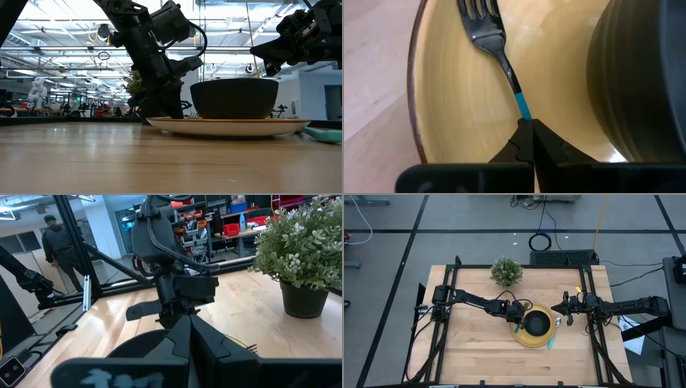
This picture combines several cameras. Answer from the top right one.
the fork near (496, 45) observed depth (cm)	11.1
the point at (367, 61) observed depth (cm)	8.4
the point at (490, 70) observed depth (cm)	11.4
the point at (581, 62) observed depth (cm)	13.2
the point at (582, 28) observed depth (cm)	13.1
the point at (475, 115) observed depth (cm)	10.9
